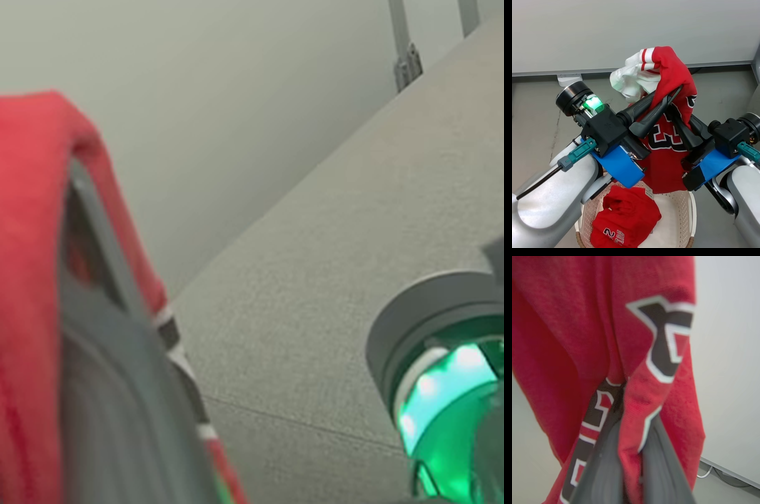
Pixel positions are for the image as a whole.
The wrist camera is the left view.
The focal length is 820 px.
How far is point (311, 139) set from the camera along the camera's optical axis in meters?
1.392

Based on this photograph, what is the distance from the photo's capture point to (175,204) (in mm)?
1096

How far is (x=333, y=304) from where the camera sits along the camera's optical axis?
62.8 cm

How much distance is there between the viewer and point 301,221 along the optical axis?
761 mm

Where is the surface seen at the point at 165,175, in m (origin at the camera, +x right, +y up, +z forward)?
(-0.109, 0.098, 1.070)

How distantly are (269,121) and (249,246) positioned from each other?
0.555 metres

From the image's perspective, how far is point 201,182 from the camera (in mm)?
1139

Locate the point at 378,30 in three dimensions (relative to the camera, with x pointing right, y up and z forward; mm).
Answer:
(235, 417, 1583)

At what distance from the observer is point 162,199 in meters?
1.061

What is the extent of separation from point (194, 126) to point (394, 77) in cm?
66.8

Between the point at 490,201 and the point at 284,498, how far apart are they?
0.954ft

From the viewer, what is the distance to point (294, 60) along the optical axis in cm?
132.4

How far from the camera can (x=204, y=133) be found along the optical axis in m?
1.134

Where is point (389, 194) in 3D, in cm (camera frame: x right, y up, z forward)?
(11.6, 5.2, 75.6)

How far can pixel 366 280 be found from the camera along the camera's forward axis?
2.112 ft
